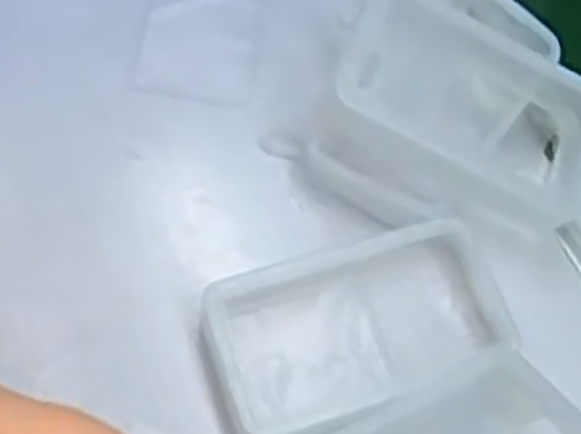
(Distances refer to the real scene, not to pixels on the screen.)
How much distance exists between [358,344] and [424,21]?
0.111m

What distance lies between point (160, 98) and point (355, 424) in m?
0.139

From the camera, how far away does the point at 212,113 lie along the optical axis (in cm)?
34.7

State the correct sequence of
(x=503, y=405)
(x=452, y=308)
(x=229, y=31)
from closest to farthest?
(x=503, y=405) < (x=452, y=308) < (x=229, y=31)

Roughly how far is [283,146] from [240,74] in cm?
3.5

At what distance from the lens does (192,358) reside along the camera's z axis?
310 millimetres

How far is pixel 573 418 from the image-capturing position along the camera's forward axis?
0.289m

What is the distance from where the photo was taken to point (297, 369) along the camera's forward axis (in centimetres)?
30.9

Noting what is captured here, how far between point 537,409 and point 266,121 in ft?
0.443

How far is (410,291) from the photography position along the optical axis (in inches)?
12.92

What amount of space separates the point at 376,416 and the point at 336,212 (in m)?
0.080

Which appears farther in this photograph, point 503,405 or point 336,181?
point 336,181

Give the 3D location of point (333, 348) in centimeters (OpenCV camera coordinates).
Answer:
(1.4, 4.3, 31.7)

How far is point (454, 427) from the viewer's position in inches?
11.41

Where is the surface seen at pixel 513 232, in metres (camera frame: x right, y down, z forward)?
(0.077, 0.006, 0.334)

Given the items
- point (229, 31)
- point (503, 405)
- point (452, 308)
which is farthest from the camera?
point (229, 31)

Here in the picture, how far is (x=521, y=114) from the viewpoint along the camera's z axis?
34.6 centimetres

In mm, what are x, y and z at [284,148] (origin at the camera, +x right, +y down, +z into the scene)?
(-2, -24, 343)

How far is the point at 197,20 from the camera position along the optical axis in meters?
0.368

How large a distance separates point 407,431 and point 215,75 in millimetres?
149

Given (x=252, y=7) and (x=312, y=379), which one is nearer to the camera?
(x=312, y=379)

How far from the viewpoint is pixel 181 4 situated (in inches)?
14.60

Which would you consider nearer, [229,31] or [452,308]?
[452,308]
